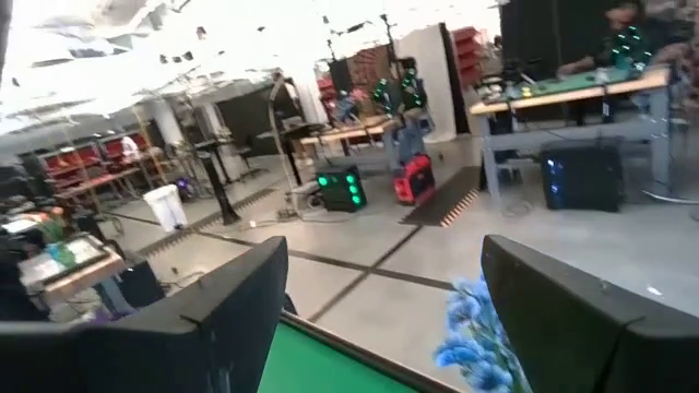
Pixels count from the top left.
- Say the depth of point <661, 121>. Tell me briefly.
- 2.17 meters, roughly.
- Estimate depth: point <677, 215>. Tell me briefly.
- Looks like 2.15 meters.
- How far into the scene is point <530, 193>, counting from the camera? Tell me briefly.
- Around 3.01 meters.
